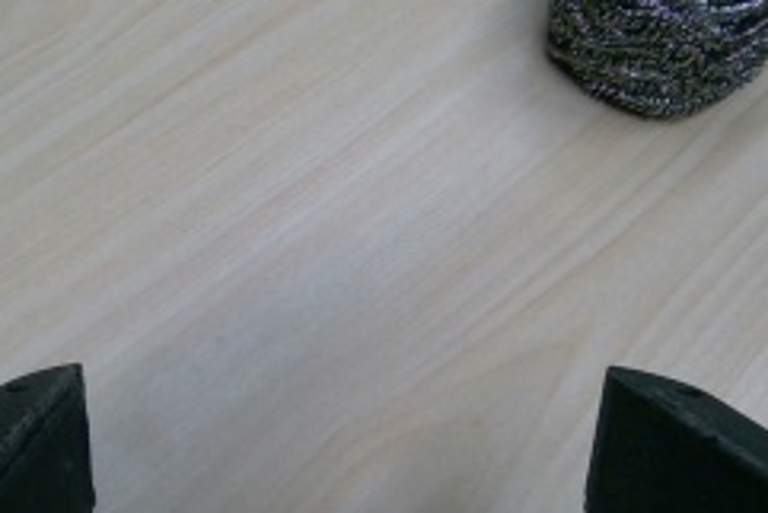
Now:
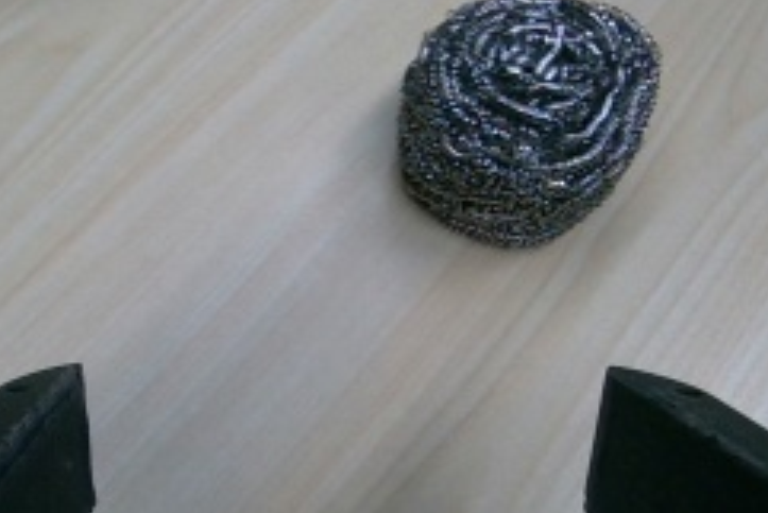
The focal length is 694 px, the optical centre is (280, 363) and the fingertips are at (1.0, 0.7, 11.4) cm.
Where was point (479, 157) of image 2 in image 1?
out of view
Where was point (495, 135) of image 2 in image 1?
out of view
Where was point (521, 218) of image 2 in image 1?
[670, 76]
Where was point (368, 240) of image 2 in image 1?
[504, 96]
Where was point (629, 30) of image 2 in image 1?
out of view
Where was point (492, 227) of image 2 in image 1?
[636, 88]
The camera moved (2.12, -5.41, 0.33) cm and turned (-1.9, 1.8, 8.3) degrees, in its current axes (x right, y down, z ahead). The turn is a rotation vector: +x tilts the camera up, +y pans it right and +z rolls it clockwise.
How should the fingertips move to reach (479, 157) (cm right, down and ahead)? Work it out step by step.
Same point in image 1: out of view, so can't triangulate
Depth ≈ 15.4 cm
Right of the camera = (x - centre x) · depth / focal length = (479 - 280) · 15.4 / 694 = 4.4 cm
Down from the camera = (y - centre y) · depth / focal length = (157 - 363) · 15.4 / 694 = -4.6 cm
Offset = (right, down, depth) - fingertips = (4.4, -4.6, 15.4) - (1.0, 0.7, 11.4) = (3.4, -5.3, 4.0) cm
Between the fingers? no
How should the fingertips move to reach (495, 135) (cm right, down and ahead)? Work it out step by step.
Same point in image 1: out of view, so can't triangulate
Depth ≈ 15.1 cm
Right of the camera = (x - centre x) · depth / focal length = (495 - 280) · 15.1 / 694 = 4.7 cm
Down from the camera = (y - centre y) · depth / focal length = (135 - 363) · 15.1 / 694 = -5.0 cm
Offset = (right, down, depth) - fingertips = (4.7, -5.0, 15.1) - (1.0, 0.7, 11.4) = (3.7, -5.7, 3.7) cm
Between the fingers? no
